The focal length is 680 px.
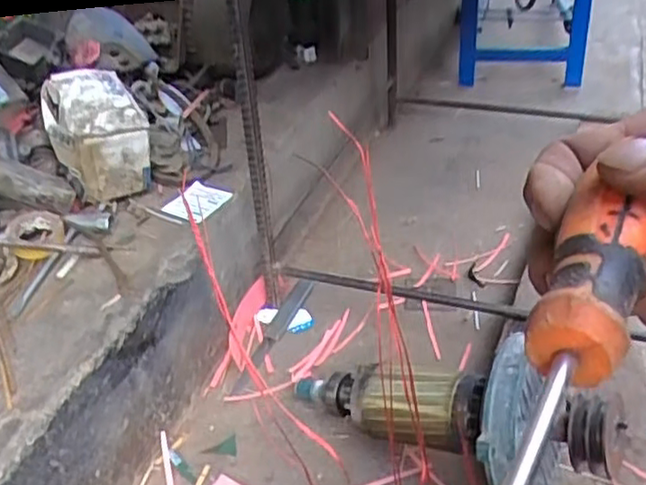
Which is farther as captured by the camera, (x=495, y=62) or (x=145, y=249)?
(x=495, y=62)

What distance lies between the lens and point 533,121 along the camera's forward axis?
133.4 centimetres

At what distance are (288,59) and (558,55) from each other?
0.574 metres

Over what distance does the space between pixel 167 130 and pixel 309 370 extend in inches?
17.18

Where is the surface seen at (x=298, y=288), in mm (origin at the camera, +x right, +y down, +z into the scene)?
(-34, 66, 959)

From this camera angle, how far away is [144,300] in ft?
2.411

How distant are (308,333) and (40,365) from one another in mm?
382

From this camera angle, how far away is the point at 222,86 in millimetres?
1259

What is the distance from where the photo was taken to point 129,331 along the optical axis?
706 mm

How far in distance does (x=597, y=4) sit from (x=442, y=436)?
112.5 centimetres

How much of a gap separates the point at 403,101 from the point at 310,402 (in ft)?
2.728

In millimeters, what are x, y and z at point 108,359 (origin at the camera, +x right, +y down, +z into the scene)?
(-214, 116, 675)

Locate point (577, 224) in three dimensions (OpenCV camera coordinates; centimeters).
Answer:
(7.7, -0.5, 20.6)

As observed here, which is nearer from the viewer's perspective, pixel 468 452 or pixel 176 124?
pixel 468 452

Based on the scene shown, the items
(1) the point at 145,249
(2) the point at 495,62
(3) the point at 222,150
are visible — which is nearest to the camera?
(1) the point at 145,249

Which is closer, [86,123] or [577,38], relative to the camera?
[86,123]

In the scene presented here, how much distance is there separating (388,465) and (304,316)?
0.284 metres

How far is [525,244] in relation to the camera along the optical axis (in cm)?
103.7

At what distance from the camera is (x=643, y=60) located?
5.857ft

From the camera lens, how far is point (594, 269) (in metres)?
0.191

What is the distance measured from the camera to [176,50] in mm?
1264

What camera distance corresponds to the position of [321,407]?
79.7 centimetres

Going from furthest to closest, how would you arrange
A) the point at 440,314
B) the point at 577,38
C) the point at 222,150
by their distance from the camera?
1. the point at 577,38
2. the point at 222,150
3. the point at 440,314
